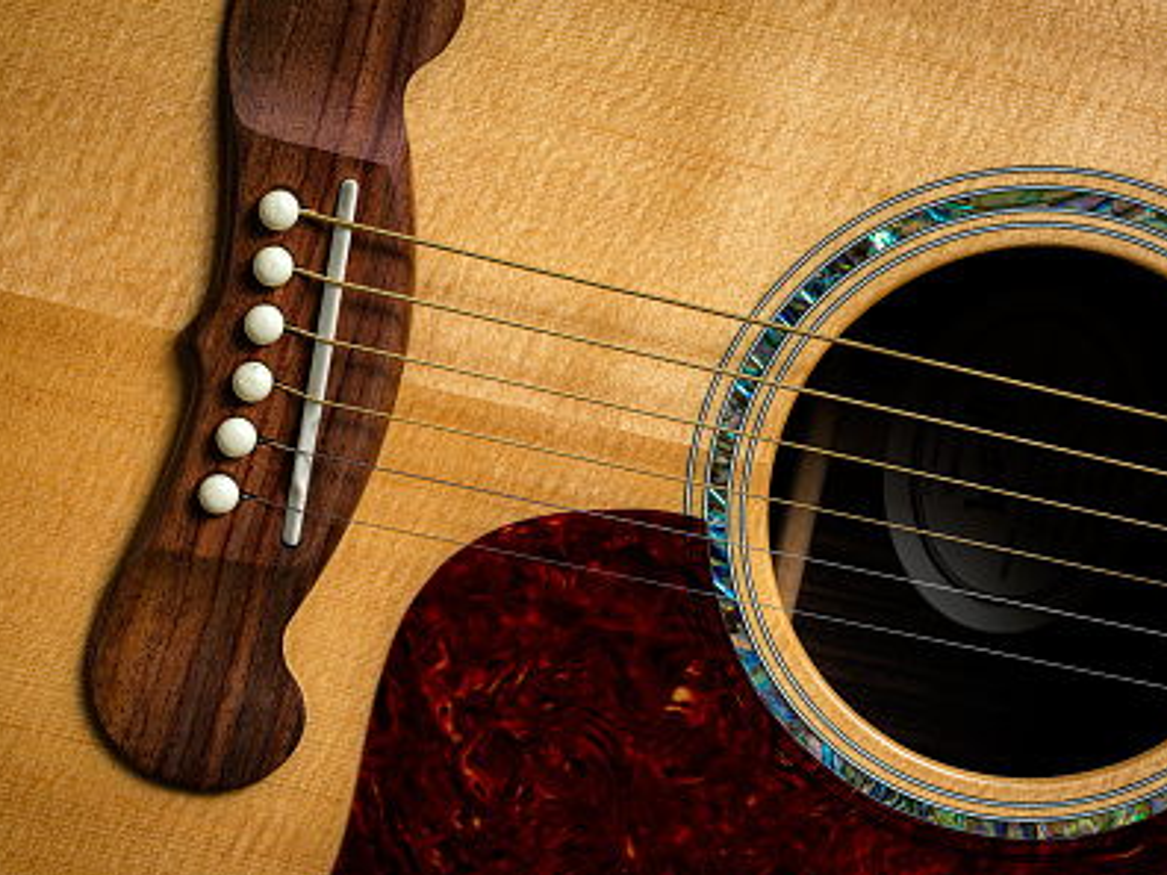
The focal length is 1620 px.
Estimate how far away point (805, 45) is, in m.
0.234
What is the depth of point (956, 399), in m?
0.300
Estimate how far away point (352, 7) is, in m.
0.224
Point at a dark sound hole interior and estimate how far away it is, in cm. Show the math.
Position in the image: (997, 596)
Endpoints: (926, 755), (1139, 272)
Size in pixels = sqrt((1139 - 926)**2 + (755 - 272)**2) = 528 px
Actual size ~ 9.9 cm
Depth = focal length * actual size / size in pixels = 1620 * 9.9 / 528 = 30.4 cm
